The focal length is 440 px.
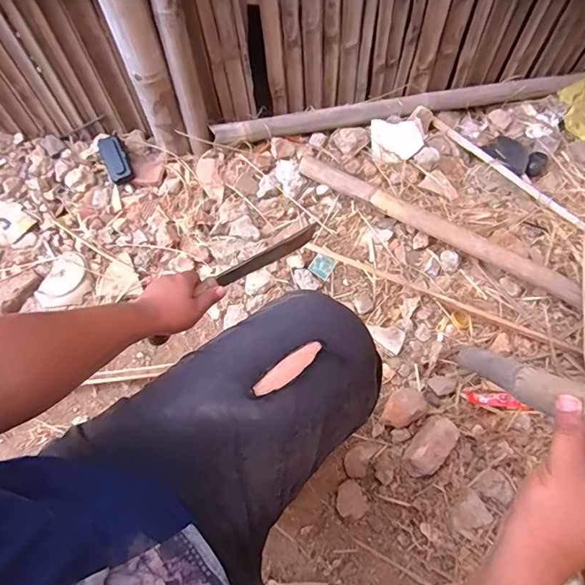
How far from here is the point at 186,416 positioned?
0.424 metres

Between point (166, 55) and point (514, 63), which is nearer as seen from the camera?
point (166, 55)

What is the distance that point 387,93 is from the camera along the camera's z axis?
105.6cm

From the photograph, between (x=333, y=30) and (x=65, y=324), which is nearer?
(x=65, y=324)

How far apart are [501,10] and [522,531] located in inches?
41.62

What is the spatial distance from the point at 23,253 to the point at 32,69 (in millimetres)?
397

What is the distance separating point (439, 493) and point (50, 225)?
955mm

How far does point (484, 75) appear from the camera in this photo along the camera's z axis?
43.19 inches

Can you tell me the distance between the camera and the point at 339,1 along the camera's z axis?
2.835ft

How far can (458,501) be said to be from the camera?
73.5 centimetres

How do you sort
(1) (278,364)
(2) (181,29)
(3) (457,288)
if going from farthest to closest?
(3) (457,288), (2) (181,29), (1) (278,364)

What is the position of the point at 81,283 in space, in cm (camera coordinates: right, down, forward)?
(-44.3, -1.9, 92.2)

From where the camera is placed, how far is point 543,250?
94.2cm

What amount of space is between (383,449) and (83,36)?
3.282 ft

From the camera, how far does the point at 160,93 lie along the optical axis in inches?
35.38

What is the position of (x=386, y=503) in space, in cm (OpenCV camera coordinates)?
(16.4, 36.8, 76.6)

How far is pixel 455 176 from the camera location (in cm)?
103.4

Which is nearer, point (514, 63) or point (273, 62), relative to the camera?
point (273, 62)

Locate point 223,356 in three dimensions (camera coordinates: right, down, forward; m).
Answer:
(-0.069, 0.064, 0.442)

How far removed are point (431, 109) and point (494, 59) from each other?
0.188 meters

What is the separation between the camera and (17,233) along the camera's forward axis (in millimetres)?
967

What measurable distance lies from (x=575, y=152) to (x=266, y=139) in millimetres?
745

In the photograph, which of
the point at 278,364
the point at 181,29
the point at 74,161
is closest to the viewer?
the point at 278,364
